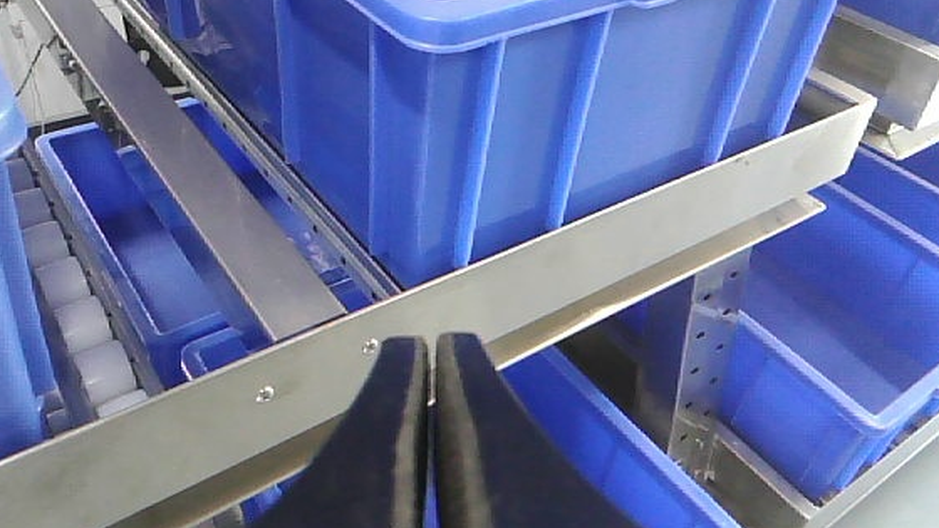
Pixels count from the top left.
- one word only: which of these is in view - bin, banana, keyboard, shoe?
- Bin
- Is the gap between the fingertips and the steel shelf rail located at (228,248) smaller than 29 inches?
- Yes
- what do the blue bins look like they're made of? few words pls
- Molded plastic
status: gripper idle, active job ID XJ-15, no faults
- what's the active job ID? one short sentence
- The active job ID is XJ-15.
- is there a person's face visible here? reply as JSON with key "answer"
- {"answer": "no"}
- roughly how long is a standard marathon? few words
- About 42.2 km
